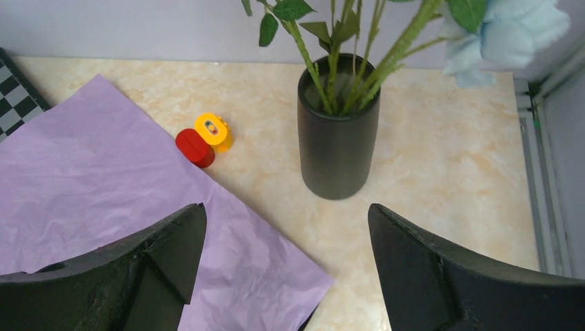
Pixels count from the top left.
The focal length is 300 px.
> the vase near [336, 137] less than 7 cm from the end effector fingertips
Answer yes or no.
No
